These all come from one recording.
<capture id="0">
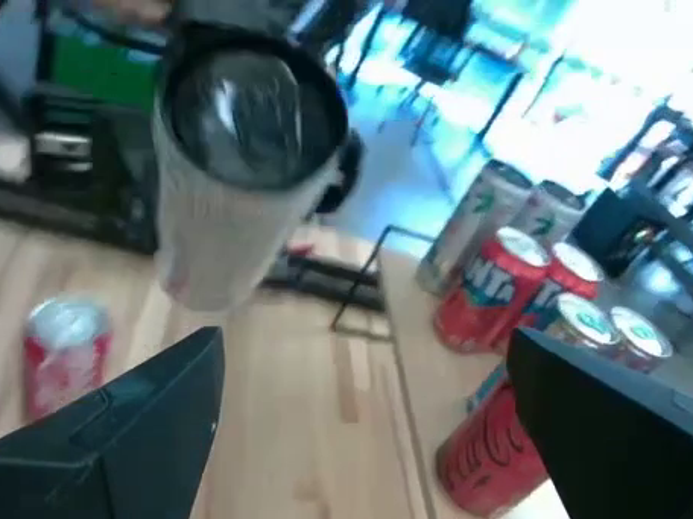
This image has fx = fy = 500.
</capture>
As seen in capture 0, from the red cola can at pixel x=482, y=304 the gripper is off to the left.
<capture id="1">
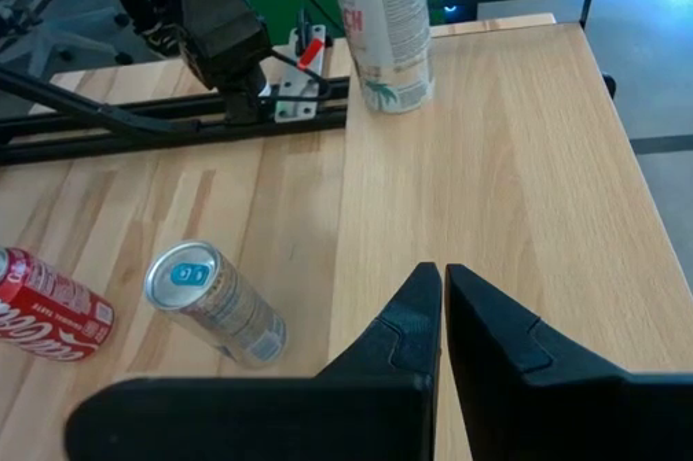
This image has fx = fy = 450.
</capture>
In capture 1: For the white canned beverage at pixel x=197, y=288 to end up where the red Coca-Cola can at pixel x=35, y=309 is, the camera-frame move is 16 cm to the left, 3 cm down and 6 cm forward.
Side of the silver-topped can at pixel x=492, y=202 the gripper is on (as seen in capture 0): left
